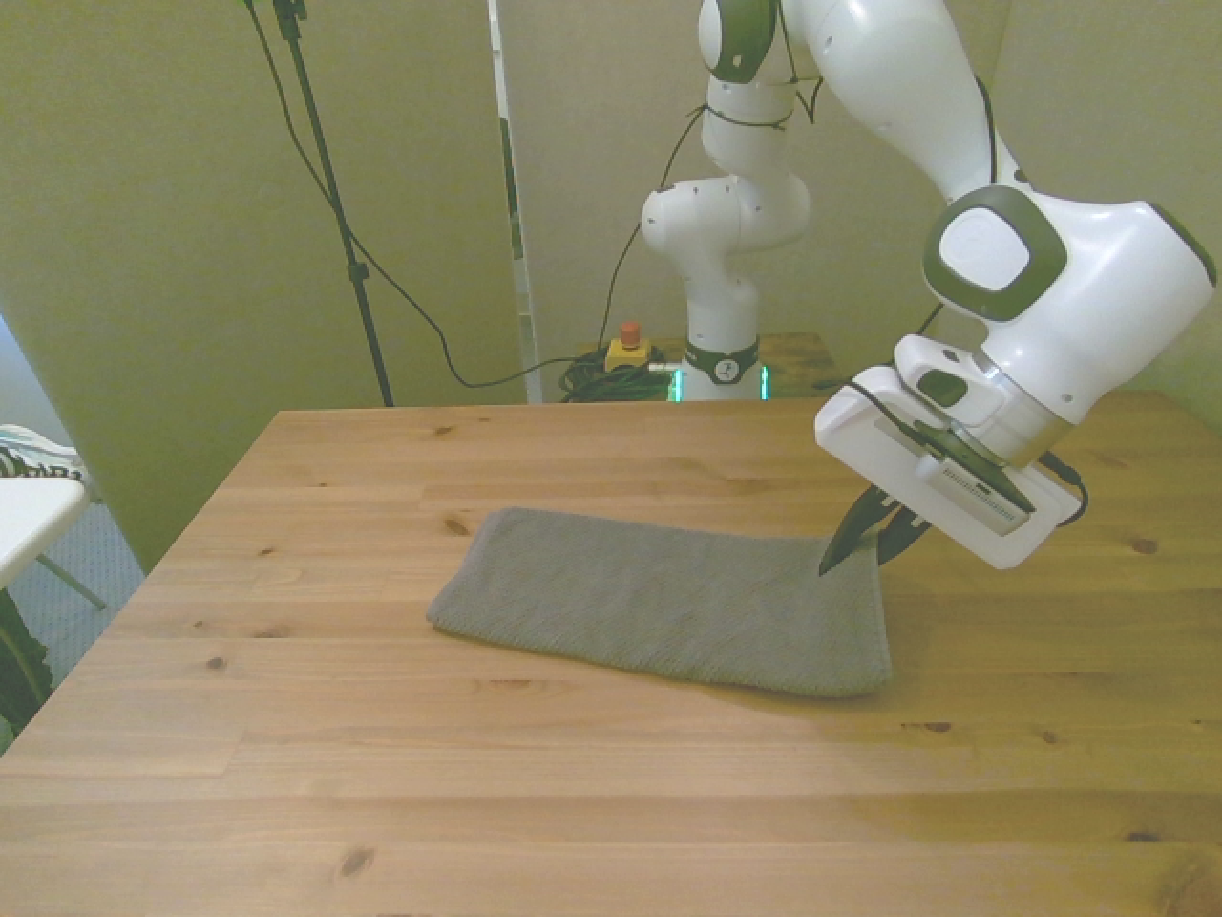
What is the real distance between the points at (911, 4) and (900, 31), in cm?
2.2
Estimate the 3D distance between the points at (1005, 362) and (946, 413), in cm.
5.1
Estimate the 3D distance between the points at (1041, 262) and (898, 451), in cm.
15.9
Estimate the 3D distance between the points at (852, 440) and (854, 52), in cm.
33.0
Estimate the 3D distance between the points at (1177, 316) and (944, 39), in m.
0.30
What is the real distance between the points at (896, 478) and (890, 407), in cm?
5.8
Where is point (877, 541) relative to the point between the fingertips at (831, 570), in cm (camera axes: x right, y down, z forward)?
2.9, -2.8, -2.9
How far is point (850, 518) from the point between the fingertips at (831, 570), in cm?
5.7
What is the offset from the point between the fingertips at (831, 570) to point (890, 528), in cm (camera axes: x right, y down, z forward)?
3.8, -4.0, -3.6
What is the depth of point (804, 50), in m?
0.76
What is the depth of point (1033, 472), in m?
0.56
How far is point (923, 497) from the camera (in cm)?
58.2
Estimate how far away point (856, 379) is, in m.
0.57
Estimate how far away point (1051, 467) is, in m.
0.56
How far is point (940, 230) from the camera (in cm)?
55.5
